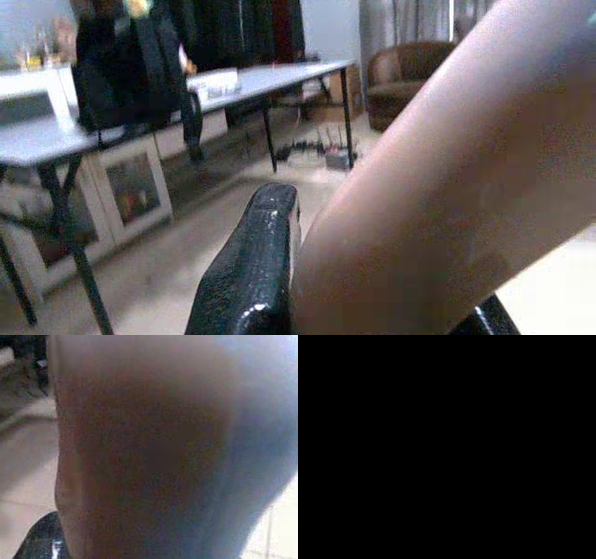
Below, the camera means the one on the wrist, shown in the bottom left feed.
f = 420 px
Could you estimate how far pixel (x=181, y=353) is from the camera?
Answer: 4.7 cm
Please give distance of pixel (x=183, y=377) from pixel (x=248, y=529).
Answer: 2.3 cm
Estimate the distance that separates pixel (x=48, y=537) and pixel (x=181, y=353).
Answer: 3.8 cm
Which is the far one, pixel (x=144, y=367) or pixel (x=48, y=537)?
Answer: pixel (x=48, y=537)
What's the distance to pixel (x=183, y=377) from the camera position?
Answer: 4.7 cm
Tell me the distance from the camera to pixel (x=121, y=338).
Answer: 4.8 cm
